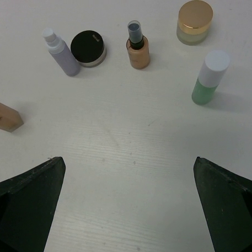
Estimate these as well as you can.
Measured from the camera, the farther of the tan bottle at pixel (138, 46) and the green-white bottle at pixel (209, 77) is the tan bottle.
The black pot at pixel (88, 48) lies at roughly 39 centimetres from the camera.
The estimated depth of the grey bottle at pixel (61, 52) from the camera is 34 centimetres.
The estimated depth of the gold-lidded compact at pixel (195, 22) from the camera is 35 centimetres.
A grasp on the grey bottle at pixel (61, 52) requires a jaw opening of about 3 centimetres.
